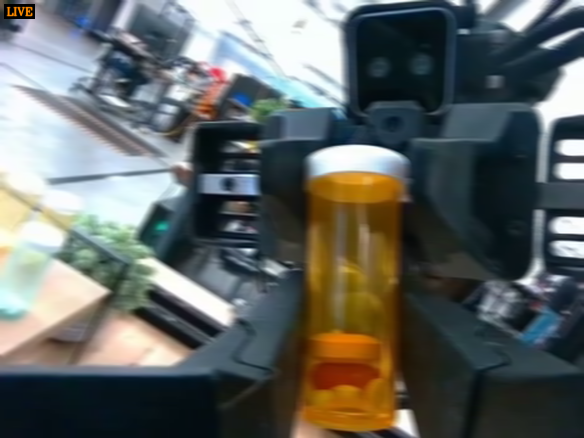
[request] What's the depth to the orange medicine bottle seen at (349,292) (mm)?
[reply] 89
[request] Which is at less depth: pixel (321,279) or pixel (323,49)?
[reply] pixel (321,279)
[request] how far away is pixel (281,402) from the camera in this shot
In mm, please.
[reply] 65
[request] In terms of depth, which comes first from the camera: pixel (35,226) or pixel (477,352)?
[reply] pixel (477,352)
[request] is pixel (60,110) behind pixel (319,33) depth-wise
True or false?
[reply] false
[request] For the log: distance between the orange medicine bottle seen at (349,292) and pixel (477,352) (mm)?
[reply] 33
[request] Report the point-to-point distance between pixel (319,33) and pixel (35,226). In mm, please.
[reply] 4995
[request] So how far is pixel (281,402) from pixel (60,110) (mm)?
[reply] 4755
